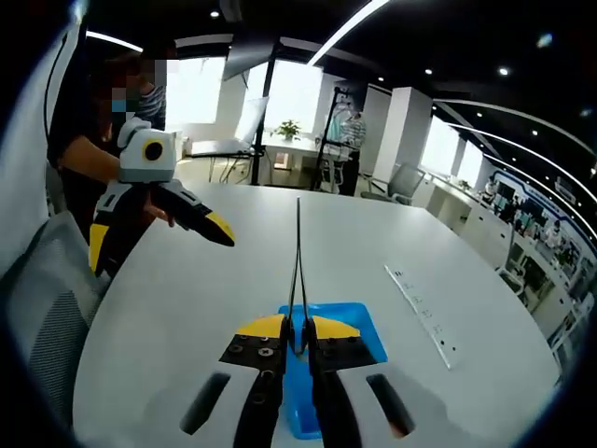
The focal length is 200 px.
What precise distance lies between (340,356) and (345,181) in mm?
2548

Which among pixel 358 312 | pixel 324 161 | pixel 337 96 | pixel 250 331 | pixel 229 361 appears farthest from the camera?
pixel 324 161

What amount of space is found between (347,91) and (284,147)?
0.921m

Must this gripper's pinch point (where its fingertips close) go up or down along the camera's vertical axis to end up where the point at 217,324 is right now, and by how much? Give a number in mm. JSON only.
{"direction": "down", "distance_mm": 74}

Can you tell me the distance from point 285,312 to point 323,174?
2294mm

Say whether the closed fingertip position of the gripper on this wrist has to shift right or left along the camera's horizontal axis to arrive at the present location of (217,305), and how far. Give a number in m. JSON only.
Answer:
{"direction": "left", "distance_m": 0.128}

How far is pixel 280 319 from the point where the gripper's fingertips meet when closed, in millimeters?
32

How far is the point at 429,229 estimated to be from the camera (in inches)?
27.66

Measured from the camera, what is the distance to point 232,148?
2.460ft

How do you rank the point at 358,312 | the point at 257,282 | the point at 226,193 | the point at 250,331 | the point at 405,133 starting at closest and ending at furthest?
the point at 250,331 < the point at 358,312 < the point at 257,282 < the point at 226,193 < the point at 405,133

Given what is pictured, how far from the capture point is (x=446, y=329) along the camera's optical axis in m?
0.270

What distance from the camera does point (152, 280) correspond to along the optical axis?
26.3 centimetres

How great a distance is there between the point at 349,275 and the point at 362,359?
1.092 feet

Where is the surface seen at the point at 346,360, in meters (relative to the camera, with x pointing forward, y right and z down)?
(0.063, 0.018, 0.052)

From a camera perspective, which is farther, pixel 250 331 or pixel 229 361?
pixel 250 331

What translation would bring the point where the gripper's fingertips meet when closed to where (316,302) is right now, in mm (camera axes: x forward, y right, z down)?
(185, 24, 63)

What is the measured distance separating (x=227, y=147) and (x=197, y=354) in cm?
78.4

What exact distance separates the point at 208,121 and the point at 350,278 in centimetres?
448.6

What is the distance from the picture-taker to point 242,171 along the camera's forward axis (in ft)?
10.978

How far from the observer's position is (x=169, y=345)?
18.2 centimetres

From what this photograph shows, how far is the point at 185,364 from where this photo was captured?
169 millimetres

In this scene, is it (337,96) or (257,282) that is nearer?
(257,282)

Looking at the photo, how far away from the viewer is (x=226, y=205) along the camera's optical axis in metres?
0.553

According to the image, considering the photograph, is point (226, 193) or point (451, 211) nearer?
point (226, 193)

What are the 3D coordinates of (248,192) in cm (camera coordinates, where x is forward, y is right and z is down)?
(67.3, -18.0, -12.5)

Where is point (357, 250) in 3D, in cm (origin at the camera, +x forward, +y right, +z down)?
(47.2, 14.4, 5.6)

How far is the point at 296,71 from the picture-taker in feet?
10.562
